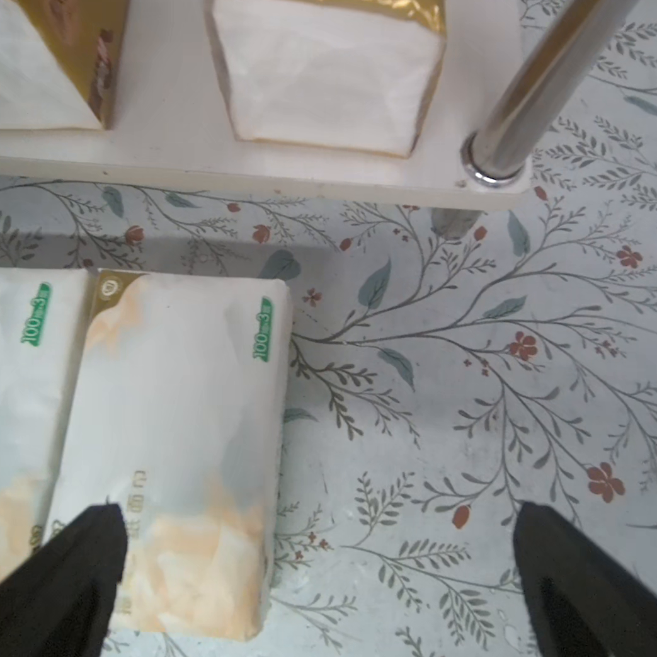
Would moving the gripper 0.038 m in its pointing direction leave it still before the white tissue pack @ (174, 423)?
yes
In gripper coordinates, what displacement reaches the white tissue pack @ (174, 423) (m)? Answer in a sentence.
Shift 0.060 m to the left, 0.035 m down and 0.070 m forward.
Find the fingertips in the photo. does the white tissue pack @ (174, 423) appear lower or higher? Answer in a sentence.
In the photo, the white tissue pack @ (174, 423) appears higher than the fingertips.
